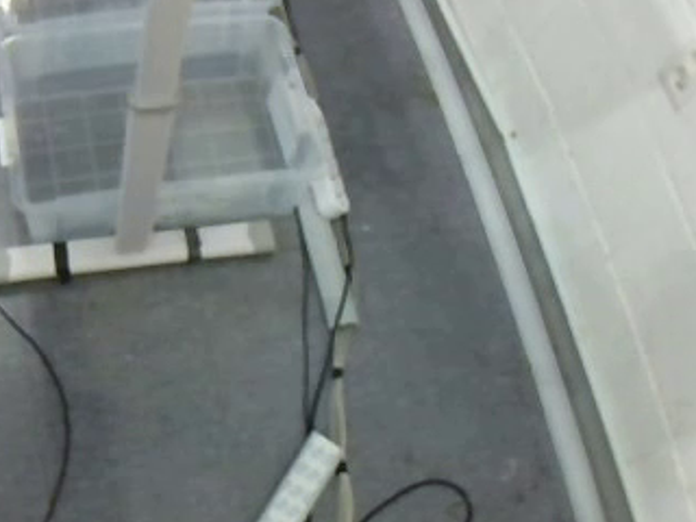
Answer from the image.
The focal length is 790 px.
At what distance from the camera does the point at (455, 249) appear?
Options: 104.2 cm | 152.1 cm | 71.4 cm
152.1 cm
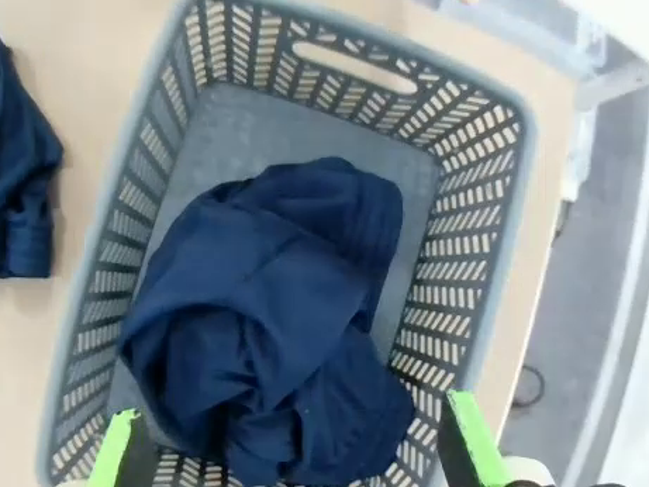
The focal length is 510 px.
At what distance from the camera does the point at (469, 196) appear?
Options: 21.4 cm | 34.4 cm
34.4 cm
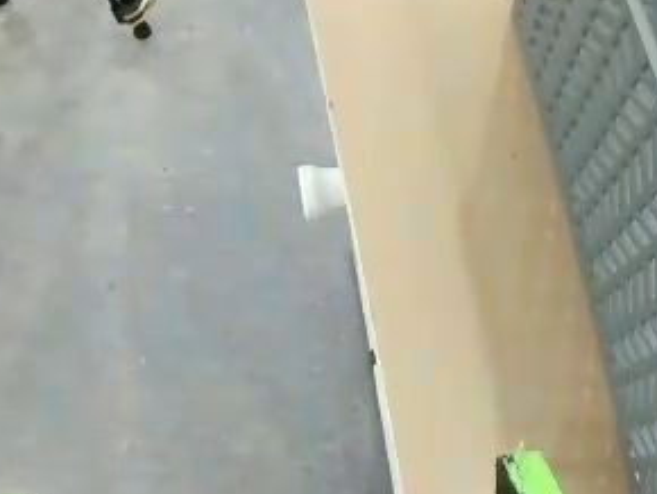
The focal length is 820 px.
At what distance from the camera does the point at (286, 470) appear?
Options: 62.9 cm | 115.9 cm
115.9 cm
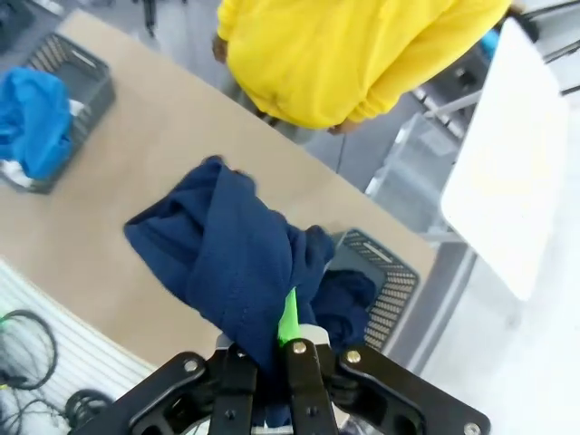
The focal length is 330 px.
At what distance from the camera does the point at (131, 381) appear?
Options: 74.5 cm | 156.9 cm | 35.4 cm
74.5 cm
